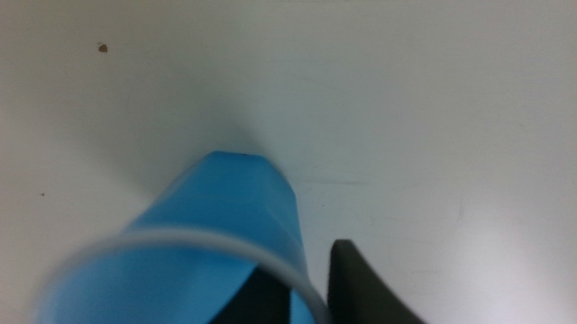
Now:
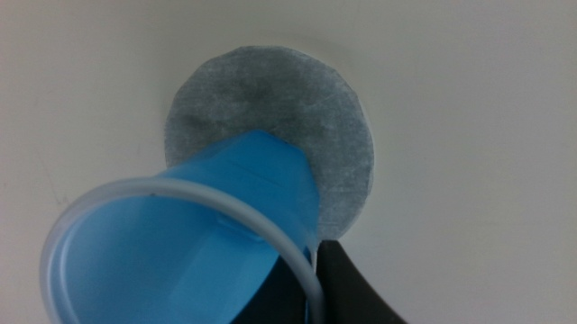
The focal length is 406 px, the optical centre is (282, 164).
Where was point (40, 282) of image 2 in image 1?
out of view
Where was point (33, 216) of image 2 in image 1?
out of view
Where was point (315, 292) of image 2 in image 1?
on the gripper
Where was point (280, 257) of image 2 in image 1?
on the gripper
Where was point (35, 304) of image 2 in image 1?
out of view
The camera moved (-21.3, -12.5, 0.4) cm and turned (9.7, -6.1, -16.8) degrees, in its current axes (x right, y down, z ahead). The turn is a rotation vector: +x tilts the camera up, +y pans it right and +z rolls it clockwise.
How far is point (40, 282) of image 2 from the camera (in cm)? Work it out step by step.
In image 1: out of view, so can't triangulate
Estimated depth ≈ 20.0 cm
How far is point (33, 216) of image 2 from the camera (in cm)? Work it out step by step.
In image 1: out of view, so can't triangulate
Estimated depth ≈ 19.4 cm
